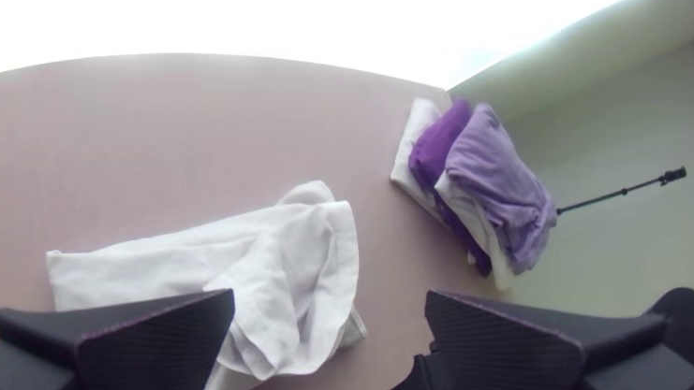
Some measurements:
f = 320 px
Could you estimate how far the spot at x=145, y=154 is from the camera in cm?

It's roughly 28.4 cm from the lens.

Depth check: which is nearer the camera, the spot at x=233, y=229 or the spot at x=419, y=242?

I'd say the spot at x=233, y=229.

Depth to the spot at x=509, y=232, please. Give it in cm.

Close to 48.4 cm.

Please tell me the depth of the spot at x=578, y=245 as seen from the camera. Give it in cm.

I'd say 142.0 cm.

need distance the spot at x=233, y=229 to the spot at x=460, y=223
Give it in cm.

37.4 cm

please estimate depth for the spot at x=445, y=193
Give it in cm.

Depth: 46.5 cm.

